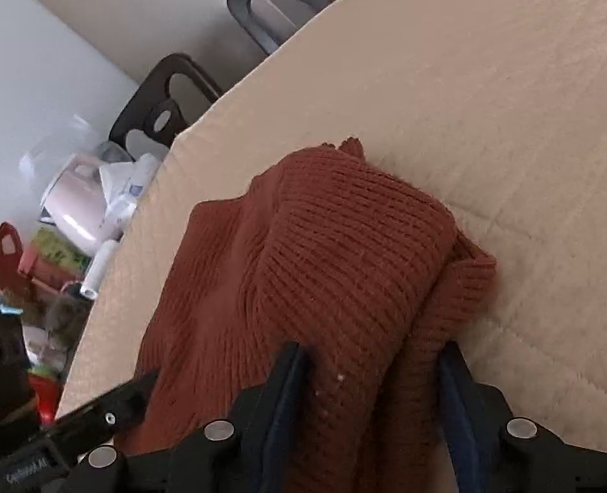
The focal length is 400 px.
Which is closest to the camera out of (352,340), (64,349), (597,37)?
(352,340)

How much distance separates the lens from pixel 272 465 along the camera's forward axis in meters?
0.074

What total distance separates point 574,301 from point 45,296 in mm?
1048

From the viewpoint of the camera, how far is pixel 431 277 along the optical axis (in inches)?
4.55

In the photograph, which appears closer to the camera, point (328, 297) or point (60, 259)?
point (328, 297)

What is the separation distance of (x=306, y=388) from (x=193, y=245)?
0.160m

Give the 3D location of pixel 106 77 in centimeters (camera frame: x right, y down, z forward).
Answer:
(-73.7, -60.4, 124.1)

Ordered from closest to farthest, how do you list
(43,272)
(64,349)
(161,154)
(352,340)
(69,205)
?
(352,340)
(64,349)
(69,205)
(43,272)
(161,154)

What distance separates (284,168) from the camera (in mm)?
193

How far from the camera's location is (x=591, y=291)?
0.094m

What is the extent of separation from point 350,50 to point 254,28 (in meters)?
0.559

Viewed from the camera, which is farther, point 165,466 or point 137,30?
point 137,30

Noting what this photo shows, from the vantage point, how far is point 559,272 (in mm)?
106

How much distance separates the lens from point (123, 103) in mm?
1273

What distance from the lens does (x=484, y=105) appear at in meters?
0.176

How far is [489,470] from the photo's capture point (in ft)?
0.205

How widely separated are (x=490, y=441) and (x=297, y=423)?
4.9 centimetres

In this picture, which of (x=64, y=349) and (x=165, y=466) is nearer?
(x=165, y=466)

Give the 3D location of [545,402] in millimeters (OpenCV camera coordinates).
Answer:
(64, 43, 89)

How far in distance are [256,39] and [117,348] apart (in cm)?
72.8

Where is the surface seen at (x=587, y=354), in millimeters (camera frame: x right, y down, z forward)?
(76, 30, 86)

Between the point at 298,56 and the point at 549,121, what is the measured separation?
0.443m

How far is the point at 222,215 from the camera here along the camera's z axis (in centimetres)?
24.9
